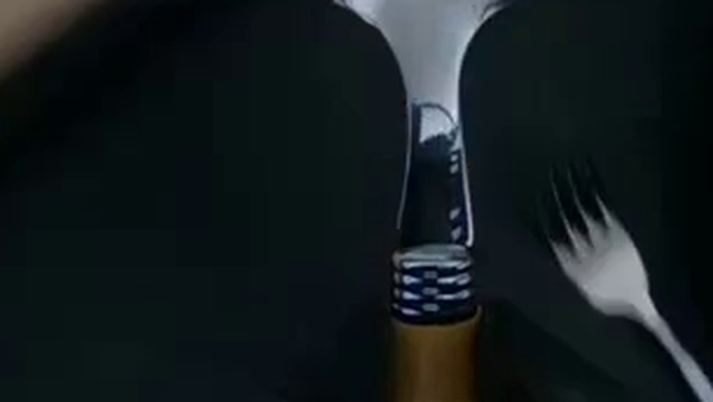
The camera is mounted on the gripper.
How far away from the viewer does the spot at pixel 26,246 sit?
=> 18.6 centimetres.
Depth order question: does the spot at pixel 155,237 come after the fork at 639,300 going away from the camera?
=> No.
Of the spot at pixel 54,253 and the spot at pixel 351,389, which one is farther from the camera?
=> The spot at pixel 54,253.
